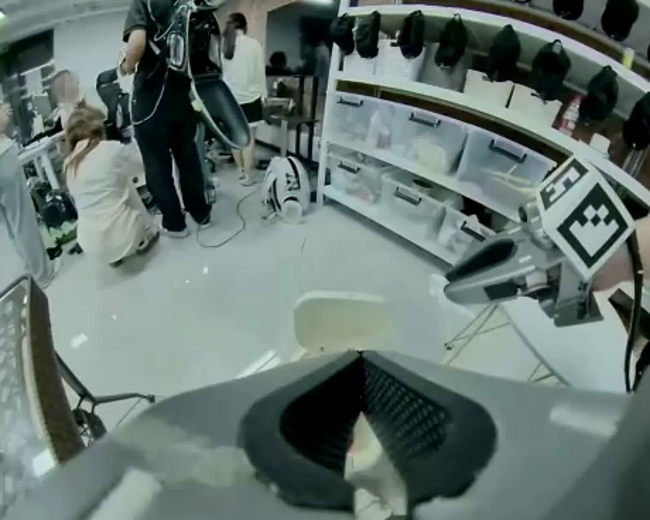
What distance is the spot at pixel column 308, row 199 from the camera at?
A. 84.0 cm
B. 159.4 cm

B. 159.4 cm

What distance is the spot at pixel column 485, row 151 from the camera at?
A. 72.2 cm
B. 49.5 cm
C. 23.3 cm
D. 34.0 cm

A. 72.2 cm

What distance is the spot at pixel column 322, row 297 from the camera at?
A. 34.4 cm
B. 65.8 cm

A. 34.4 cm

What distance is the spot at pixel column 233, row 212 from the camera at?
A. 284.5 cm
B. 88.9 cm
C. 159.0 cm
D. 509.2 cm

C. 159.0 cm

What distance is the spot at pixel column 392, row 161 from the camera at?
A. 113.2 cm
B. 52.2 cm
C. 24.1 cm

A. 113.2 cm

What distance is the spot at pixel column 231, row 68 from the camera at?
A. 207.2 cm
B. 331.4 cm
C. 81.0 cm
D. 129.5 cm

D. 129.5 cm

